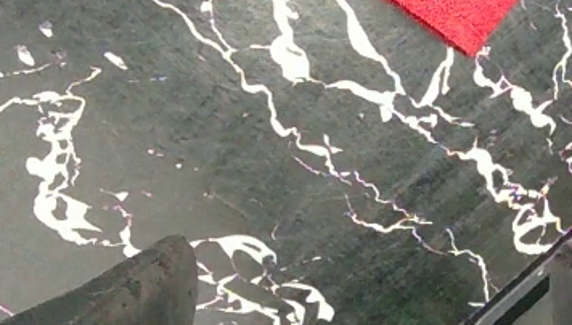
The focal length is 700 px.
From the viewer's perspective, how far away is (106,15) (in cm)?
24.7

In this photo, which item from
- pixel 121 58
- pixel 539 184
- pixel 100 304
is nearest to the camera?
pixel 100 304

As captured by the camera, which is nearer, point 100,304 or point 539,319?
point 100,304

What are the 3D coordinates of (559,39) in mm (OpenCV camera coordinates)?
(121, -55, 294)

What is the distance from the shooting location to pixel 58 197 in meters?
0.277

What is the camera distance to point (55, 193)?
277 millimetres

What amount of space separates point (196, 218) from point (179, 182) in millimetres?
19

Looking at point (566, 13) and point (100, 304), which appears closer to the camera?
point (100, 304)

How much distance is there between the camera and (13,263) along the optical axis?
0.287 metres

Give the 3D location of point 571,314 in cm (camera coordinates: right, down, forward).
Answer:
(5.4, 2.9, 12.6)

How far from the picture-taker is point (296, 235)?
0.314 metres

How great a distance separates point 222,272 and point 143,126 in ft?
0.263

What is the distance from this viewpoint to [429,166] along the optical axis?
31.3cm

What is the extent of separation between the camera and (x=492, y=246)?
0.349 m

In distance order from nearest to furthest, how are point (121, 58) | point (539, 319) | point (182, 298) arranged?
point (182, 298)
point (121, 58)
point (539, 319)

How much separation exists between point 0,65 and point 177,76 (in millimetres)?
58

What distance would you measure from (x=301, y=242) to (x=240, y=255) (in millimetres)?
28

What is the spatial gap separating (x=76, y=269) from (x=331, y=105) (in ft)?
0.406

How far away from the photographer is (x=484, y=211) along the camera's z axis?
33.5 centimetres

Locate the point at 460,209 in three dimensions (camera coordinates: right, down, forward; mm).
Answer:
(85, 23, 330)

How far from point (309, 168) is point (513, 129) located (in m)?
0.098

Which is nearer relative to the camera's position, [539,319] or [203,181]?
[203,181]

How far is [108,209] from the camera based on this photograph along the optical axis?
28.5 cm
